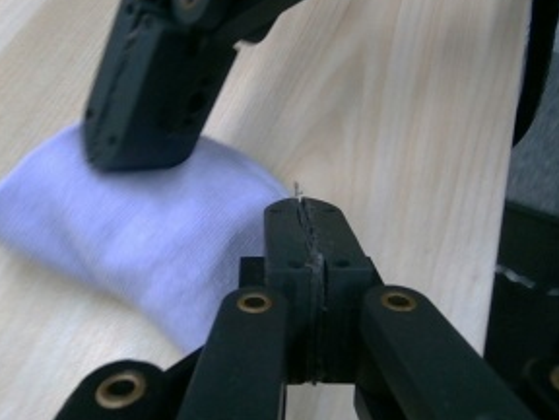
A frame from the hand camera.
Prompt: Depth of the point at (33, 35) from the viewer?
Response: The depth is 16.2 centimeters.

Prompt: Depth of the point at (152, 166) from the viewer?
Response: The depth is 10.4 centimeters.

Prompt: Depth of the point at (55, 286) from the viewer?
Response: The depth is 12.2 centimeters.

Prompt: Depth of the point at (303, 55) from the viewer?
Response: The depth is 16.8 centimeters.

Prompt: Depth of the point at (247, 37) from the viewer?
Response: The depth is 8.5 centimeters.

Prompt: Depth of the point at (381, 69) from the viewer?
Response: The depth is 16.7 centimeters.

